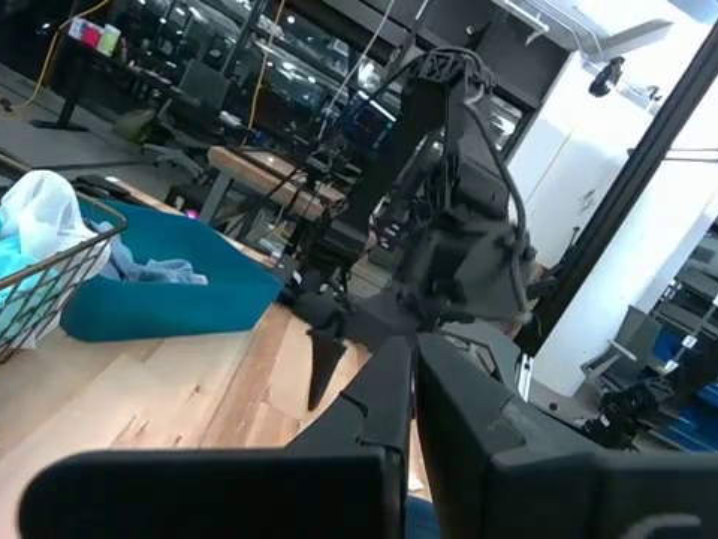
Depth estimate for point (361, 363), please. It's about 70.3 cm away.
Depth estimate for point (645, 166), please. It's about 72.7 cm away.
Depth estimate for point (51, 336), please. It's about 41.0 cm away.
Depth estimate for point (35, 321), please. It's about 33.2 cm away.
